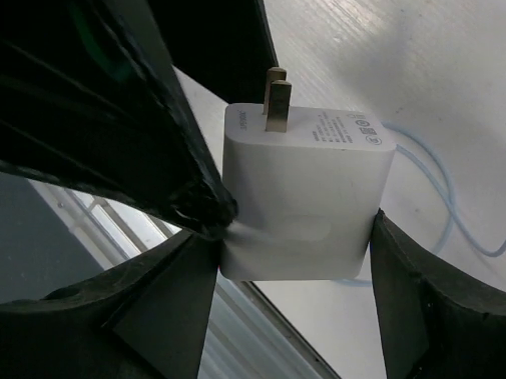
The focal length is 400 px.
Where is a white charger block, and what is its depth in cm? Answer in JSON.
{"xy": [306, 185], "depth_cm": 12.1}
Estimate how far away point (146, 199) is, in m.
0.103
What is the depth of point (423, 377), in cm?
7.4
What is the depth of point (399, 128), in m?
0.289
